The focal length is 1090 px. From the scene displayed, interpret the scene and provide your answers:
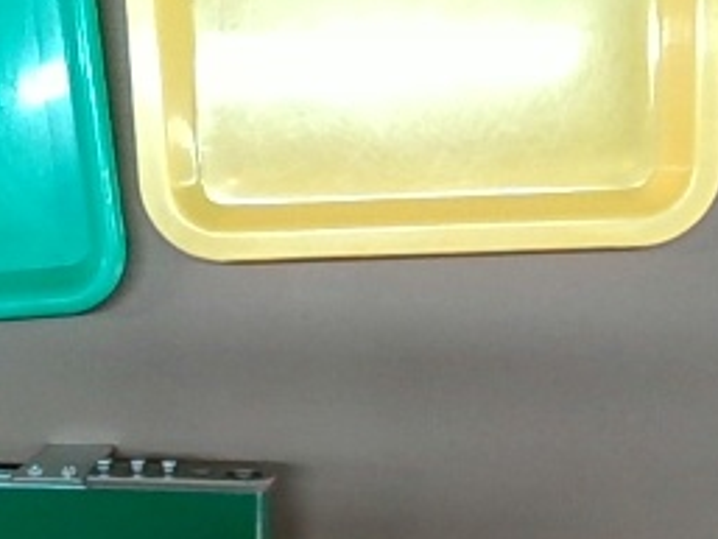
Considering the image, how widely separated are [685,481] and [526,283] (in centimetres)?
12.9

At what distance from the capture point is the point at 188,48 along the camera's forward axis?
518 millimetres

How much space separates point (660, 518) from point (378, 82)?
256 mm

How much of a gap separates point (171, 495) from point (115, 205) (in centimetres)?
13.8

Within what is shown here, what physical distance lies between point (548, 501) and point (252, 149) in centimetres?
22.6

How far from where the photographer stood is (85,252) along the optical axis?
52.4 centimetres

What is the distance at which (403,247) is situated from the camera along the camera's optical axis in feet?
1.661

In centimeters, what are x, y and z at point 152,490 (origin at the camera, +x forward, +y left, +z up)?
(46.5, 9.0, -9.7)

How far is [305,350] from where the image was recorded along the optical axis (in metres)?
0.529

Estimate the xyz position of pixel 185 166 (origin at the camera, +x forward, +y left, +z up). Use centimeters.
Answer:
(51.7, 8.1, 4.7)

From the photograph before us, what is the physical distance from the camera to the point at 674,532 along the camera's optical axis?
534 millimetres

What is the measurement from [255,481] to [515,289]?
0.516 ft

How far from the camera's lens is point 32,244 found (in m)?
0.526

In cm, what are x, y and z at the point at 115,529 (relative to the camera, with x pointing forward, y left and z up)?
(46.6, 10.7, -11.4)

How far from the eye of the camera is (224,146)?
524 millimetres

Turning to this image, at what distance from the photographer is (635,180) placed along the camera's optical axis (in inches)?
20.48

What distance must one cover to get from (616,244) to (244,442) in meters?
0.203

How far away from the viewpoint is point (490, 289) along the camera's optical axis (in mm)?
526
